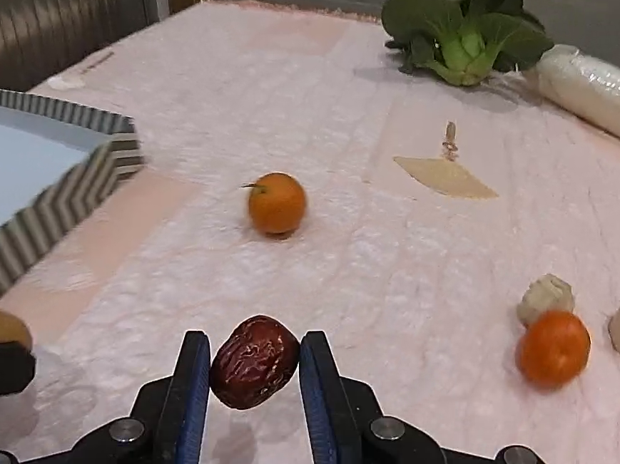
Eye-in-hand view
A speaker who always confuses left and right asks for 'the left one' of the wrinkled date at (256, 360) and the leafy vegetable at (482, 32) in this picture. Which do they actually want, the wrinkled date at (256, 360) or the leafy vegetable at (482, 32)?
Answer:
The leafy vegetable
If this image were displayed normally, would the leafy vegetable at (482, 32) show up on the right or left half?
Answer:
Right
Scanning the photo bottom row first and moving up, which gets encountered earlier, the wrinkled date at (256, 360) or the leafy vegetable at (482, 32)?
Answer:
The wrinkled date
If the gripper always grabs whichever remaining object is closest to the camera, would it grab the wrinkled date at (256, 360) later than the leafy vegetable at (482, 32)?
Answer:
No
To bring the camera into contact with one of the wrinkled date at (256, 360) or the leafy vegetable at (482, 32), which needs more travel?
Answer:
The leafy vegetable
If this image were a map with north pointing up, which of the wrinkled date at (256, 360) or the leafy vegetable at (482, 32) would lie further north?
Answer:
The leafy vegetable
